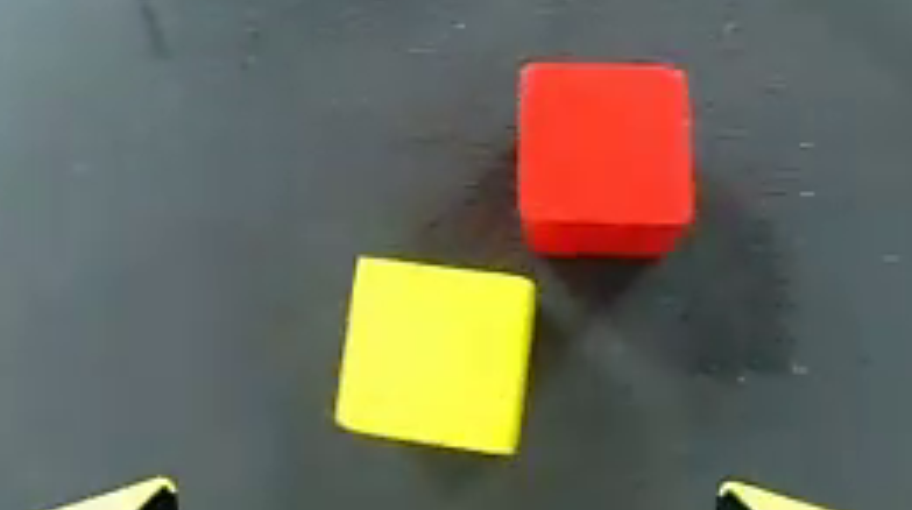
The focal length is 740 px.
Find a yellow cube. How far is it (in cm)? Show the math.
Location: (442, 351)
Edge pixels: (343, 342), (529, 369)
Size in pixels = √((529 − 343)² + (369 − 342)²) = 188 px
Actual size ≈ 3.4 cm
Distance = focal length × actual size / size in pixels = 740 × 3.4 / 188 = 13.4 cm
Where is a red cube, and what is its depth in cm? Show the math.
Location: (602, 151)
Edge pixels: (518, 162), (693, 162)
Size in pixels = 693 − 518 = 175 px
Actual size ≈ 3.2 cm
Distance = focal length × actual size / size in pixels = 740 × 3.2 / 175 = 13.5 cm
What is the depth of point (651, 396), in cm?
14.9
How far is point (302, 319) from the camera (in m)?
0.163
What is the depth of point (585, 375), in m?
0.152
